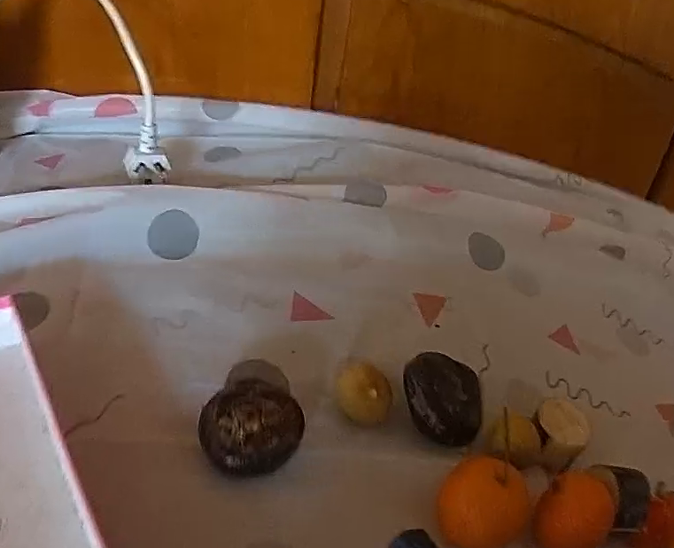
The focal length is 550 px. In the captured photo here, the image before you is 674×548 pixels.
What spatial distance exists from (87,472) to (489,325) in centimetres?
25.4

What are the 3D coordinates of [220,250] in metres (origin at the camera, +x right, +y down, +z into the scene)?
(-0.070, -0.015, 0.328)

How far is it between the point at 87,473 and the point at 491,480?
0.168m

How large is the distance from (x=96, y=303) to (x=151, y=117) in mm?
151

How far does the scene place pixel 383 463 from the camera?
0.237 metres

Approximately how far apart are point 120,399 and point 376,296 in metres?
0.167

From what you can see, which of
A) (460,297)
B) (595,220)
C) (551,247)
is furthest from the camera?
(595,220)

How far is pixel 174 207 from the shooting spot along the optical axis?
319mm

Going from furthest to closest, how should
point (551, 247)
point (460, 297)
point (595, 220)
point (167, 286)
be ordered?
point (595, 220)
point (551, 247)
point (460, 297)
point (167, 286)

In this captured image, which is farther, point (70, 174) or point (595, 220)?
point (595, 220)

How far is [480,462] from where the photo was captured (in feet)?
0.711

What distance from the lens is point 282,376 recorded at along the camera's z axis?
263 mm

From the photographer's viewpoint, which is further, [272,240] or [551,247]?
[551,247]

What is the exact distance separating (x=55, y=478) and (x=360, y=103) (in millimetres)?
407

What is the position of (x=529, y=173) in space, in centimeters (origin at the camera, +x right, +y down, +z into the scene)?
(19.3, -10.3, 51.1)

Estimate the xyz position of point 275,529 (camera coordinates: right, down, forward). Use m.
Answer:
(-0.021, 0.100, 0.198)

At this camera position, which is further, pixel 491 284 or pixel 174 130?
pixel 174 130

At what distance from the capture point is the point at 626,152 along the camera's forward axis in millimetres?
526

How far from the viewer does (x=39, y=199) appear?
0.309m

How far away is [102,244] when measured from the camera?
11.85 inches

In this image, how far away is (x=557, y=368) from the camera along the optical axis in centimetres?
33.0

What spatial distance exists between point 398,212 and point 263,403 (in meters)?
0.205

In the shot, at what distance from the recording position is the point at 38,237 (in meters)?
0.286
